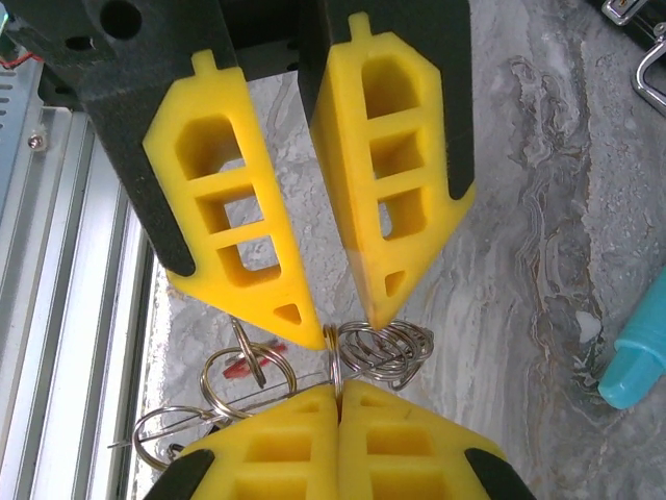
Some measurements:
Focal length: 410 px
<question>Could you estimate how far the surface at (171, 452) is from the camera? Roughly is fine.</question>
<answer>0.23 metres or so.</answer>
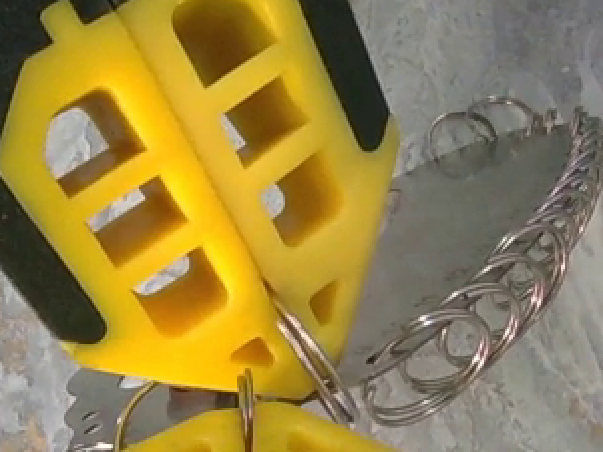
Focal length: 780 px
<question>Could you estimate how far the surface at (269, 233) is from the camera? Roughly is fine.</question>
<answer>0.10 metres or so.</answer>
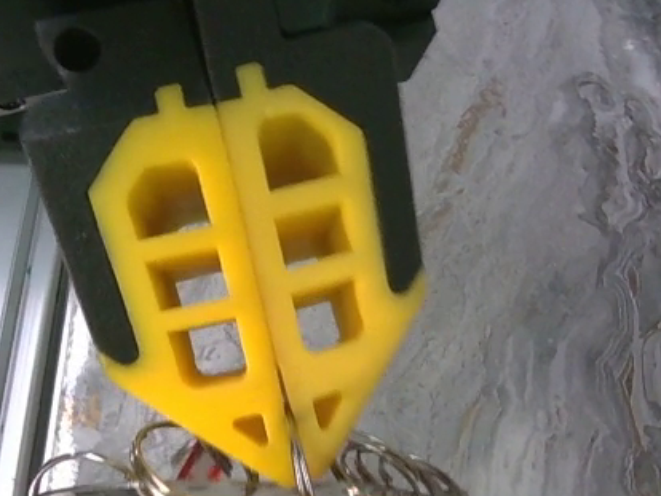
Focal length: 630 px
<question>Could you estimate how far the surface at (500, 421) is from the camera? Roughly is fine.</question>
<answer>0.28 metres or so.</answer>
